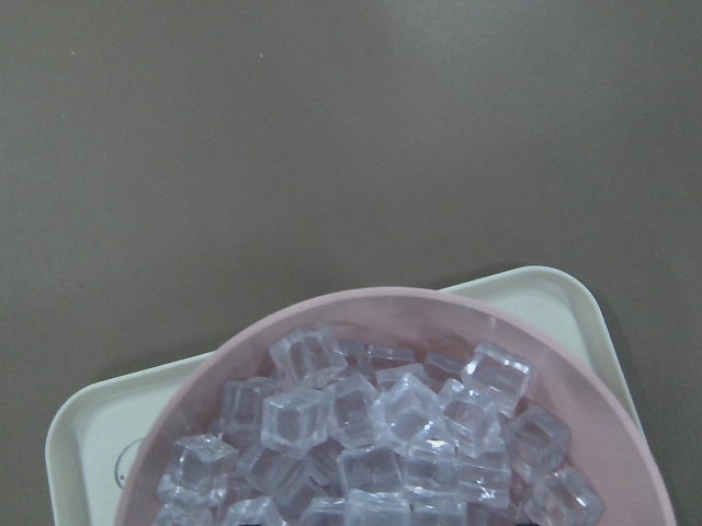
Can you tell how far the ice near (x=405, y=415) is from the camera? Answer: I'd estimate 21.8 centimeters.
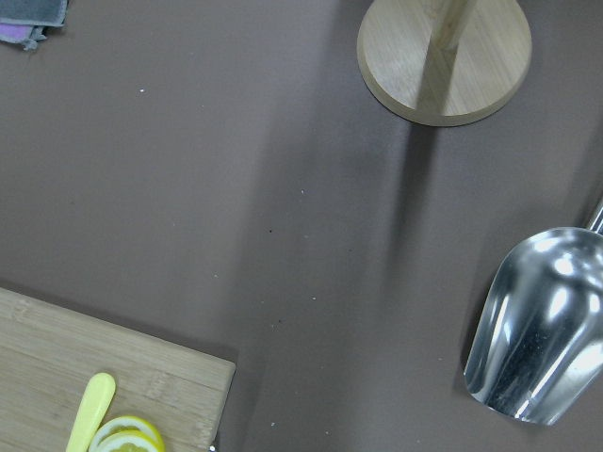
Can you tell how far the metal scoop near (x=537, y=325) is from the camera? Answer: I'd estimate 31.3 centimeters.
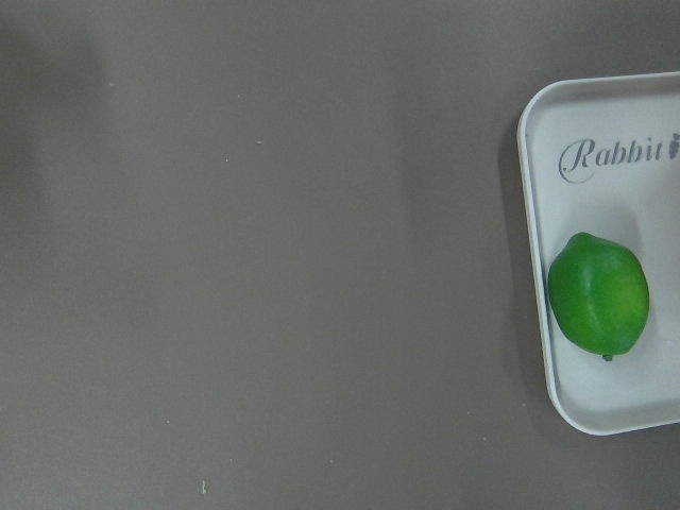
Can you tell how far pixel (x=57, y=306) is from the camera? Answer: I'd estimate 28.2 centimeters.
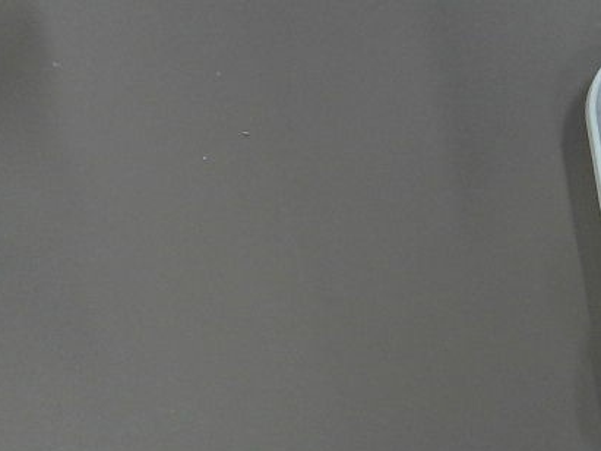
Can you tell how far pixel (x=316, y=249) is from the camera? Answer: I'd estimate 31.6 centimeters.
